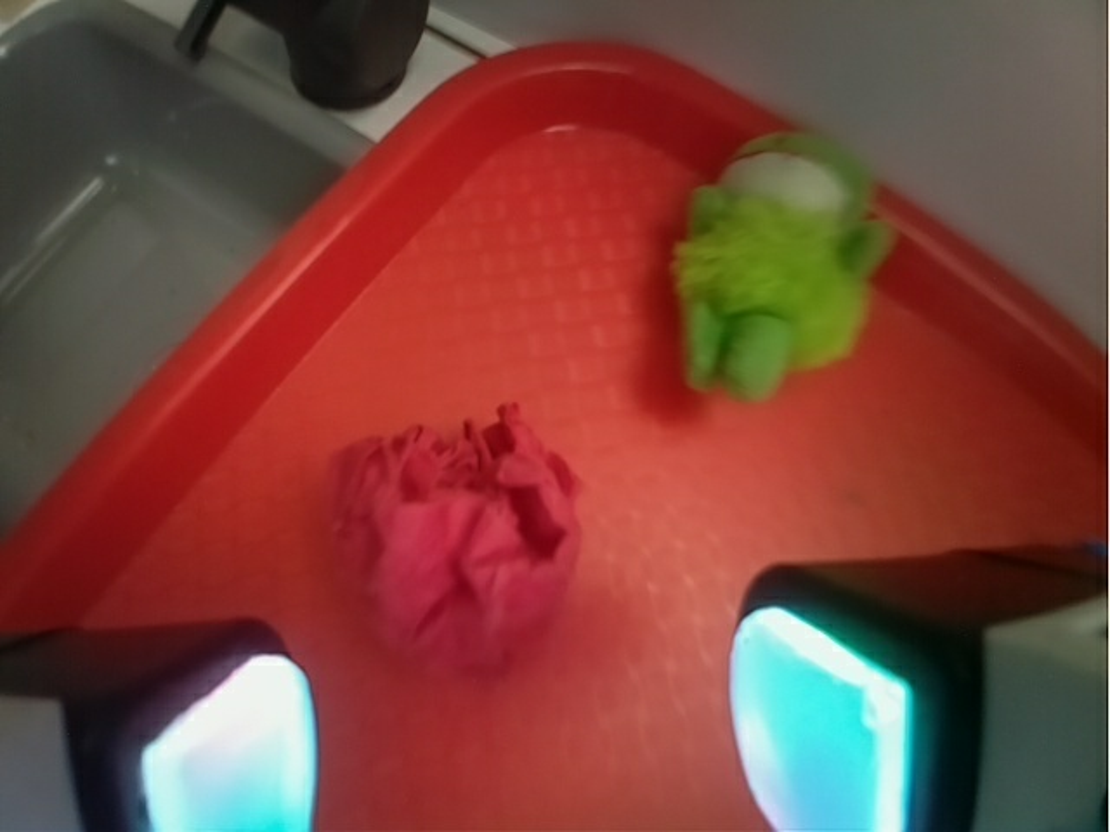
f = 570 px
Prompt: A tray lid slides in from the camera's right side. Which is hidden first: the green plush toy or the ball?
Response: the green plush toy

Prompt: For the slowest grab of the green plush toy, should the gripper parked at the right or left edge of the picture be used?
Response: left

